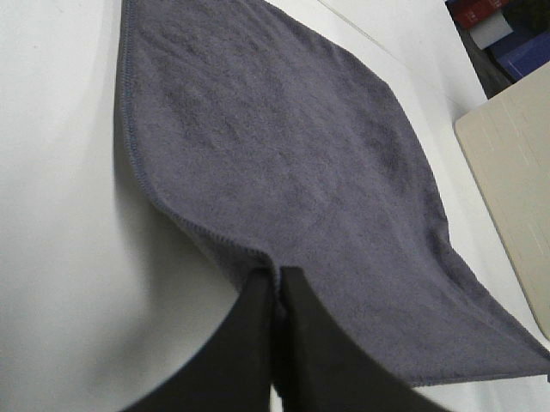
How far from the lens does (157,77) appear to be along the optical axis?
24.2 cm

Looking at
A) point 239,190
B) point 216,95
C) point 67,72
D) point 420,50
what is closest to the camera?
point 67,72

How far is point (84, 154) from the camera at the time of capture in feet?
0.629

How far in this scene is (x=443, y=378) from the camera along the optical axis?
0.282 meters

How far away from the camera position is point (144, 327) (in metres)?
0.176

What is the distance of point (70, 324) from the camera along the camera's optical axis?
158 millimetres

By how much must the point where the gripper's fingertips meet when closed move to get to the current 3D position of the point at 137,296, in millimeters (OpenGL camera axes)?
(-57, -14, -59)

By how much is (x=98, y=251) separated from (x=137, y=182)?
0.132 feet

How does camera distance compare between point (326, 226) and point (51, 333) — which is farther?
point (326, 226)

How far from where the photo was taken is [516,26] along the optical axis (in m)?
4.796

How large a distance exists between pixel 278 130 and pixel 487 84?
462.3cm

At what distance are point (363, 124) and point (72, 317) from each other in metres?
0.304

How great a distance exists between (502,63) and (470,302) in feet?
18.296

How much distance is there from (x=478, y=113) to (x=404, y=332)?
41.4 centimetres

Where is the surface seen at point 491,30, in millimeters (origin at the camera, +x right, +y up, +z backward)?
(2418, 1735, -4740)

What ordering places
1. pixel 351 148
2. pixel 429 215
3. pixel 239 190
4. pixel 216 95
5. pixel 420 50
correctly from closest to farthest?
pixel 239 190
pixel 216 95
pixel 351 148
pixel 429 215
pixel 420 50

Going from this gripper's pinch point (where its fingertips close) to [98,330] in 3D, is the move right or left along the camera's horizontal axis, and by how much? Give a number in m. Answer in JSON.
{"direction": "left", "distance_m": 0.067}

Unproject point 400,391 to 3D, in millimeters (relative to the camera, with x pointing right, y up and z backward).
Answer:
(19, -31, -64)

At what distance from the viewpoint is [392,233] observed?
33.9 cm

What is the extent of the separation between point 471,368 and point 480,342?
3.3 cm

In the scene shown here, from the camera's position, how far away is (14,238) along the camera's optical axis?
158mm

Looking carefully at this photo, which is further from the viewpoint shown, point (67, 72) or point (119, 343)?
point (67, 72)

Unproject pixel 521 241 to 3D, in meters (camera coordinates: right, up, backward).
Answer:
(0.304, -0.067, -0.526)

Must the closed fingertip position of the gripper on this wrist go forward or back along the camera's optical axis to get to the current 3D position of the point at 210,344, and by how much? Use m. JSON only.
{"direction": "back", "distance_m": 0.041}

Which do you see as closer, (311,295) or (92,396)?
(311,295)

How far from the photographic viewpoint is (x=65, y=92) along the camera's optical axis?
0.199m

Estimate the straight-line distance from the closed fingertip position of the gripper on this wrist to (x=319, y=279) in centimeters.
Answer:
14.2
